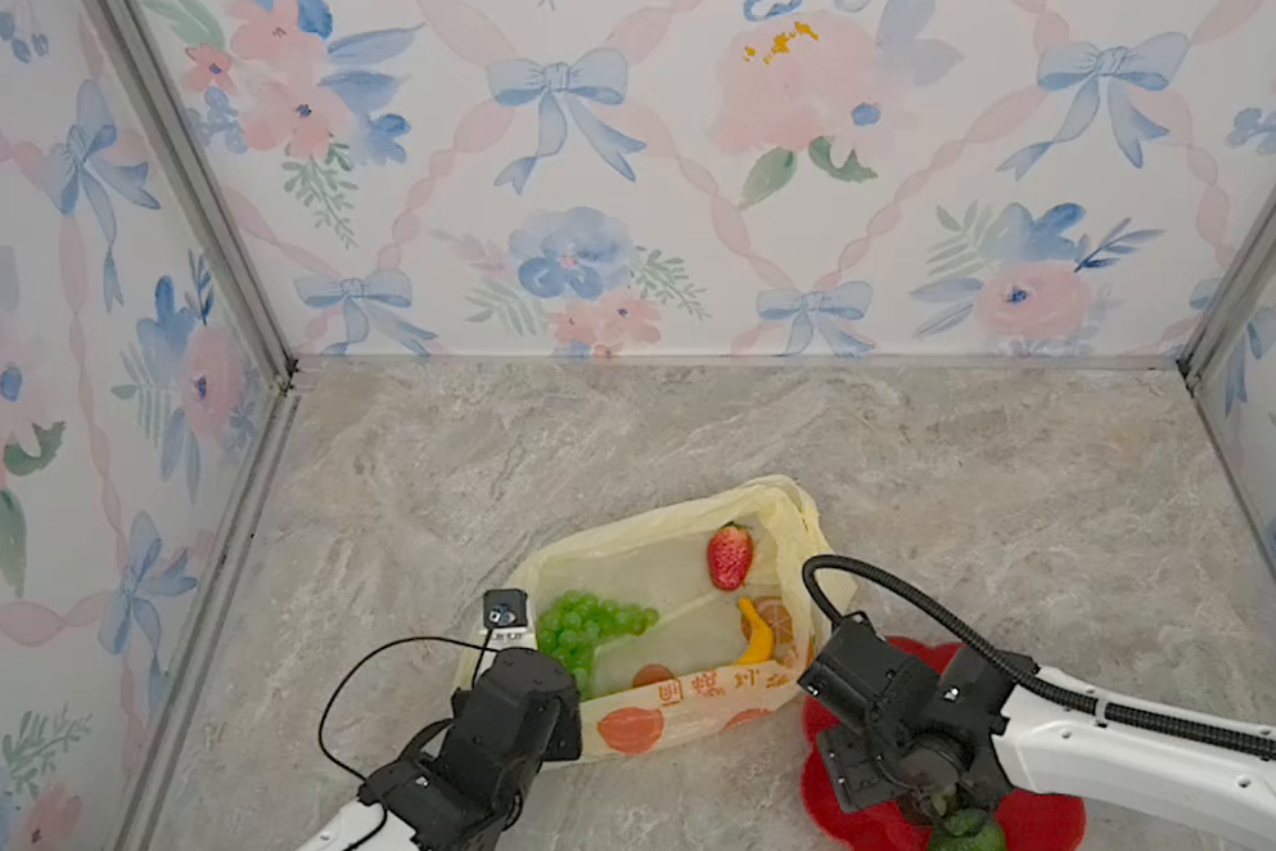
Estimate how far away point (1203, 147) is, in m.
1.032
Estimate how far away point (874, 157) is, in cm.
104.8
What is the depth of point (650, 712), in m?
0.866
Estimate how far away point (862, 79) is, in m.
0.972
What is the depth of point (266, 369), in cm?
123.7
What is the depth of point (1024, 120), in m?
1.014
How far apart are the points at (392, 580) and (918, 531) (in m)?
0.578
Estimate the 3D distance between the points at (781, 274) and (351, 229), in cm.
51.0
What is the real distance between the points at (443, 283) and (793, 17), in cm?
51.3
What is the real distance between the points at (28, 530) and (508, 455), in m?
0.485
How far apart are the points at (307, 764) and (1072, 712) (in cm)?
68.9
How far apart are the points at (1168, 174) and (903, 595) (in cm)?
70.4
